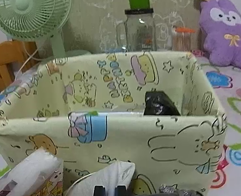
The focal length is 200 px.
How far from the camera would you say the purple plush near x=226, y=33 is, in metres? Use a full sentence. The distance between the lens and the purple plush near x=226, y=33 is 0.454 metres.
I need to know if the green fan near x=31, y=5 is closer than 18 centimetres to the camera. Nope.
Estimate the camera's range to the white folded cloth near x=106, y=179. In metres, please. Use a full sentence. The distance from the camera to the white folded cloth near x=106, y=179 is 0.122 metres.
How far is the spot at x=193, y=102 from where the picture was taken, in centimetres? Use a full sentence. The spot at x=193, y=102 lies at roughly 19.4 centimetres from the camera.
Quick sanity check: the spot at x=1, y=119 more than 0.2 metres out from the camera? Nope.
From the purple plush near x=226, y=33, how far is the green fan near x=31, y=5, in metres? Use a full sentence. The segment joining the purple plush near x=226, y=33 and the green fan near x=31, y=5 has a length of 0.463 metres.
